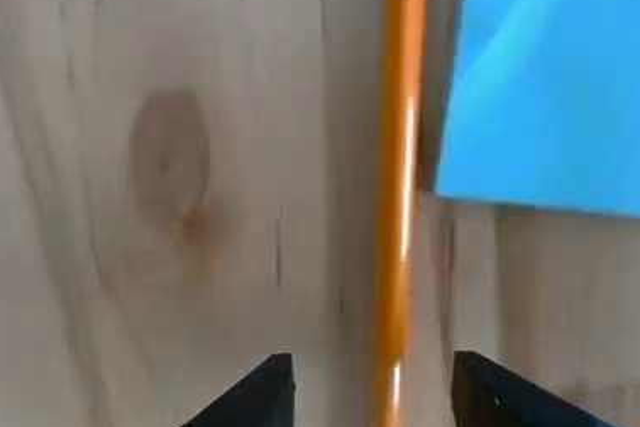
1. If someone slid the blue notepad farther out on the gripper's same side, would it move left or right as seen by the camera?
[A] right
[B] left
A
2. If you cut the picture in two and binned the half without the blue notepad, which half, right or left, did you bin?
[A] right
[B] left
B
